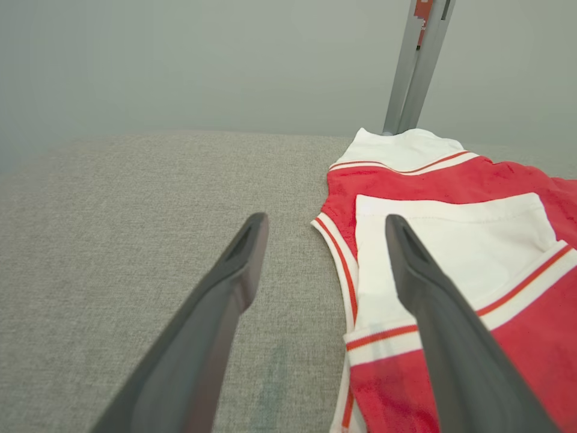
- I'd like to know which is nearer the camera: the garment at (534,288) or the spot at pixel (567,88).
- The garment at (534,288) is nearer the lens.
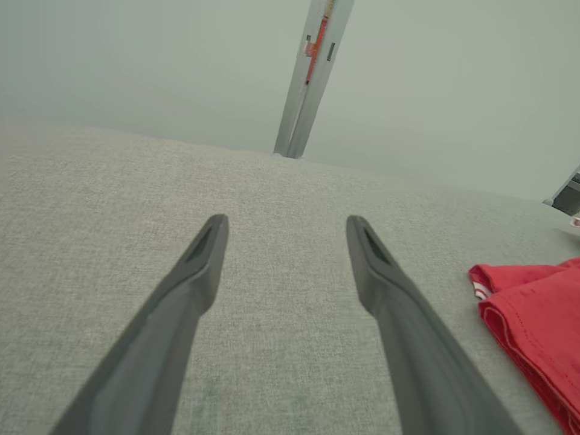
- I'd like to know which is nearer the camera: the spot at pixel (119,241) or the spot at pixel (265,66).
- The spot at pixel (119,241) is nearer the lens.
